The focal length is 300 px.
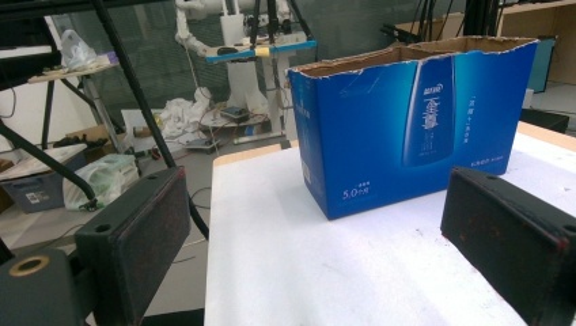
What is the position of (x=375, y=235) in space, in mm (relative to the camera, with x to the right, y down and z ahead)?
(98, 82, 331)

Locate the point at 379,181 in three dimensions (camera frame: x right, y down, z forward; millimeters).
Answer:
(112, 23, 360)

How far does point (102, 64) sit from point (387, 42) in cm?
267.7

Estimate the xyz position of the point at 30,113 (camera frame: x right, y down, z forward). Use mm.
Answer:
(-2264, -433, 2582)

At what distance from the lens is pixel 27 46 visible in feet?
7.148

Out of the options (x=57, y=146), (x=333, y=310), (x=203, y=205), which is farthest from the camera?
(x=57, y=146)

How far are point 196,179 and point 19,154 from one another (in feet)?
5.014

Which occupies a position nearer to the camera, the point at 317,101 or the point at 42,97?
the point at 317,101

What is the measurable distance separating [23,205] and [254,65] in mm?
2106

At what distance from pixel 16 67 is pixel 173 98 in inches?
51.20

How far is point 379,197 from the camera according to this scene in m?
0.368

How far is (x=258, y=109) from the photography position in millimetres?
2951

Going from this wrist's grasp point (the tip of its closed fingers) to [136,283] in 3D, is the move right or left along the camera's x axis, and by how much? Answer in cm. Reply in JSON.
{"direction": "left", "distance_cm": 4.2}

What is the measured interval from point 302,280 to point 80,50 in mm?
2632

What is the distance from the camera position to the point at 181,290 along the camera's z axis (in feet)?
4.376

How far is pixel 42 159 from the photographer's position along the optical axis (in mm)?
1926

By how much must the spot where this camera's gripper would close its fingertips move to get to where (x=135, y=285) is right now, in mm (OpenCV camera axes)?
(-43, 21, -47)

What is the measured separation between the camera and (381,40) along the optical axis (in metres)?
3.100

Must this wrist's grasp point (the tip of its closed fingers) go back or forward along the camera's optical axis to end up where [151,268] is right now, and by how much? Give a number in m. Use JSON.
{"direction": "back", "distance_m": 0.040}

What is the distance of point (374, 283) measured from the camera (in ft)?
0.897

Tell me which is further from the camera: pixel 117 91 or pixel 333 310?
pixel 117 91

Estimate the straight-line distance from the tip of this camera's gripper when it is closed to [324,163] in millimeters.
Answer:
224

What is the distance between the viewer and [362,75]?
302 mm

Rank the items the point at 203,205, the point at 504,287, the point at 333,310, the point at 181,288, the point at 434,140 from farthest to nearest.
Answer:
1. the point at 203,205
2. the point at 181,288
3. the point at 434,140
4. the point at 333,310
5. the point at 504,287

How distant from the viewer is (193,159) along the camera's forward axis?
269.2 cm

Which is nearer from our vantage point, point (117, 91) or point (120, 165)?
point (120, 165)

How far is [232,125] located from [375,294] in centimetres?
286.6
